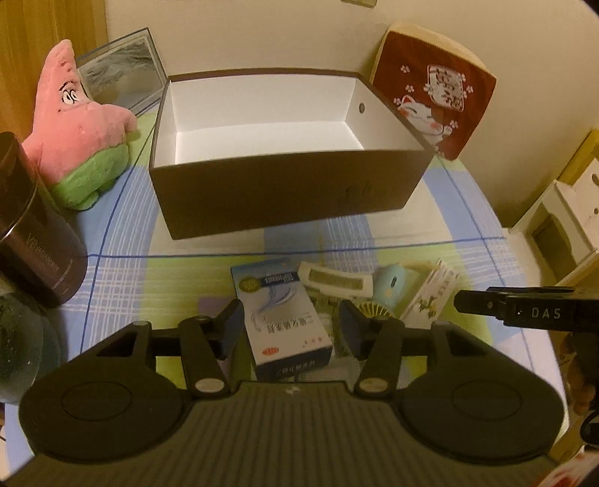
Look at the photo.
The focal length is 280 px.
Camera distance of pixel [301, 367]?
(1) 21.5 cm (2) 34.7 cm
1
Camera distance of pixel [238, 35]?
(1) 48.8 cm (2) 95.4 cm
1
Camera distance of pixel [355, 41]?
(1) 25.9 cm (2) 106.6 cm (3) 52.5 cm
3
Camera distance of pixel [219, 191]?
(1) 14.4 cm (2) 28.4 cm (3) 39.8 cm (4) 20.2 cm
2
